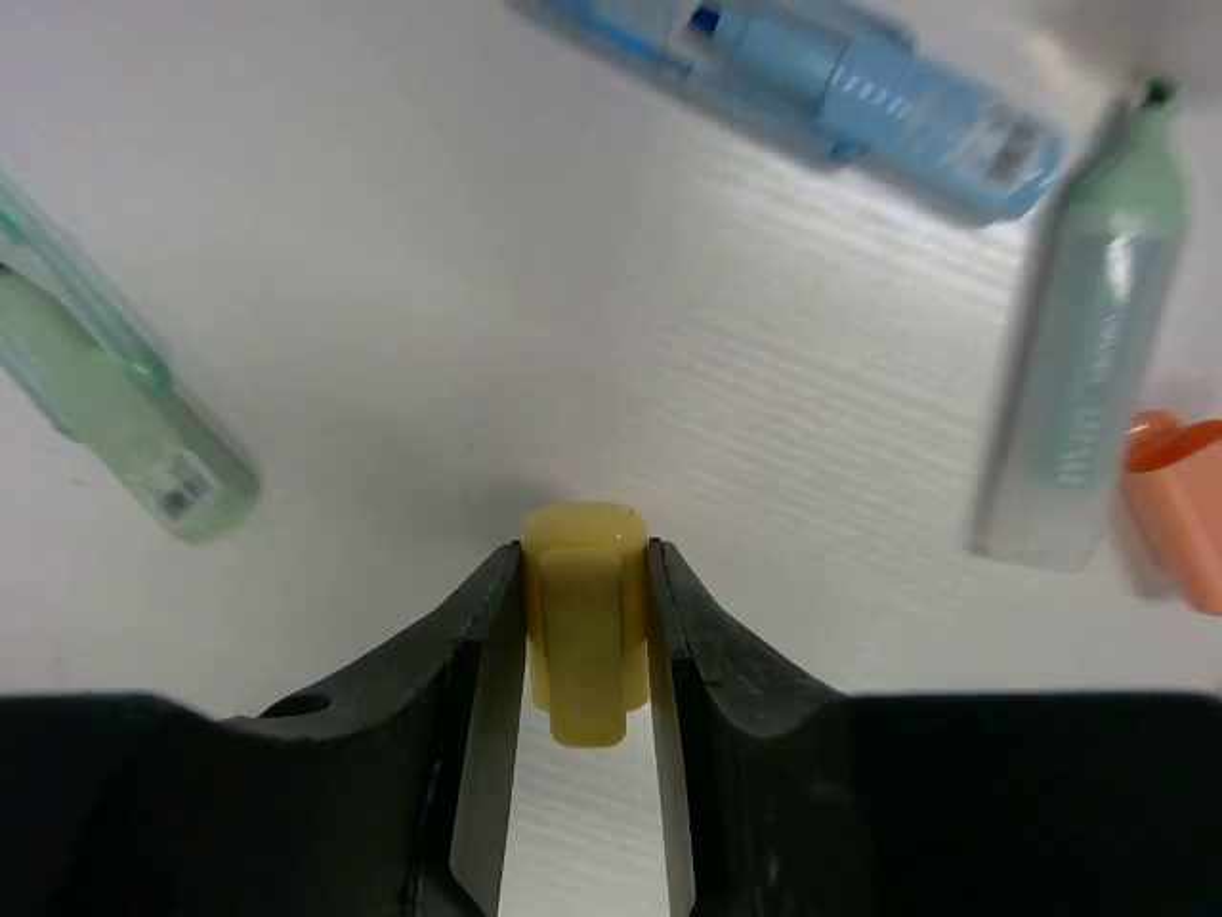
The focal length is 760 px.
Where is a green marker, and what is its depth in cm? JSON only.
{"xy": [1121, 224], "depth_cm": 16.6}
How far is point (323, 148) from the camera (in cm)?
17.0
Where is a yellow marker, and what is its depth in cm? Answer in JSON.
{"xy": [583, 549], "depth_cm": 13.3}
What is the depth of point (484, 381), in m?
0.180
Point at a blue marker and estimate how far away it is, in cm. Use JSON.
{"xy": [923, 115], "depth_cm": 15.3}
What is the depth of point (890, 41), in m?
0.158
